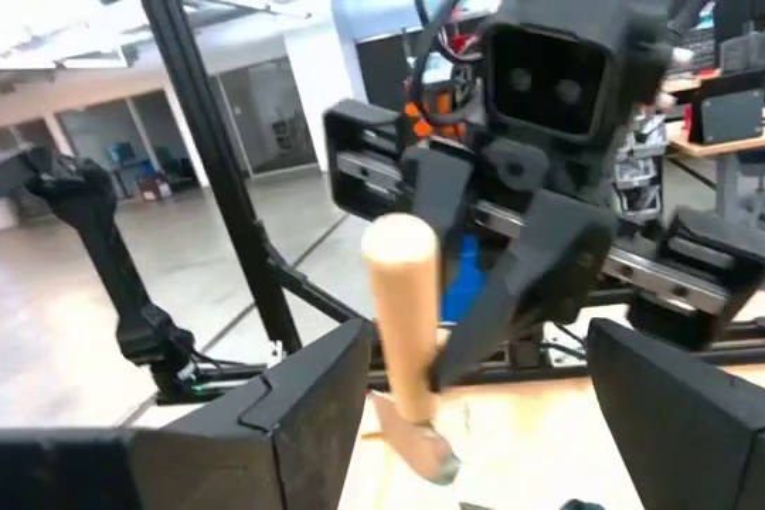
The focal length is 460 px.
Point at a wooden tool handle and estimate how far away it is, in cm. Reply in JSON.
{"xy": [398, 247], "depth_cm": 10.0}
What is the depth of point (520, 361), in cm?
65.8
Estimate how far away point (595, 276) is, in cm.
16.6
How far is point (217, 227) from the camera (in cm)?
527.1
